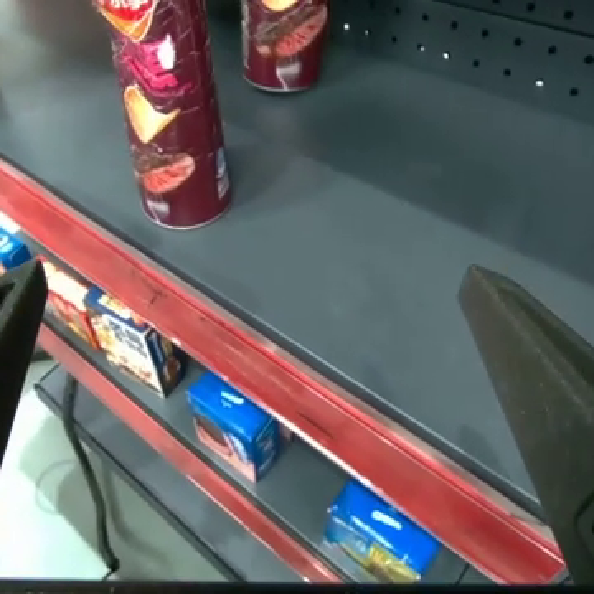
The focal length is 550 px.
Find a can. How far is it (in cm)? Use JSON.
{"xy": [160, 42], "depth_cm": 26.9}
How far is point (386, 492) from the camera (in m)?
0.291
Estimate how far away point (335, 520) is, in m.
0.535
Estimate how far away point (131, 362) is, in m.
0.728
